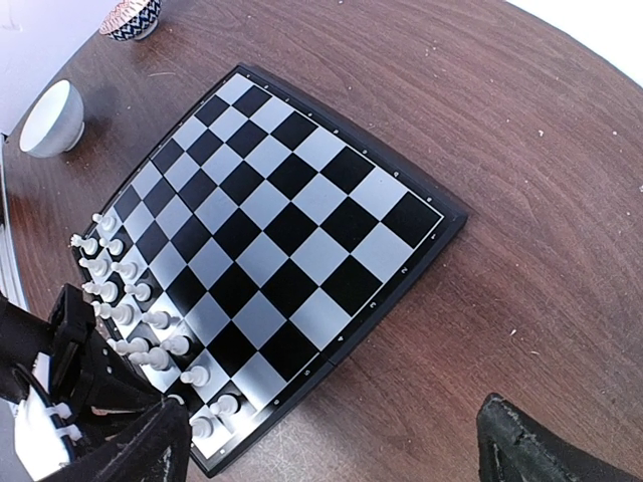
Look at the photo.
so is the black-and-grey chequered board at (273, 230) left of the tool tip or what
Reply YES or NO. YES
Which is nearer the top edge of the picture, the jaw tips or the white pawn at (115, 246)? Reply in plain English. The white pawn at (115, 246) is nearer the top of the picture than the jaw tips.
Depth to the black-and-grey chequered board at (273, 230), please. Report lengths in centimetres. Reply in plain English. The camera sees the black-and-grey chequered board at (273, 230) at a depth of 25.8 cm.
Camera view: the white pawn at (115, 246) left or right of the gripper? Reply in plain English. From the hand's current position, the white pawn at (115, 246) is to the left.
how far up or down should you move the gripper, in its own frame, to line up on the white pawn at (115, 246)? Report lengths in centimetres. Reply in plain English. In gripper coordinates, the vertical correction needed to align with the white pawn at (115, 246) is 3.6 cm down.
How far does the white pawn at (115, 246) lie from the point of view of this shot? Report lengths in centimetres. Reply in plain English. Seen from the camera, the white pawn at (115, 246) lies at a depth of 28.9 cm.
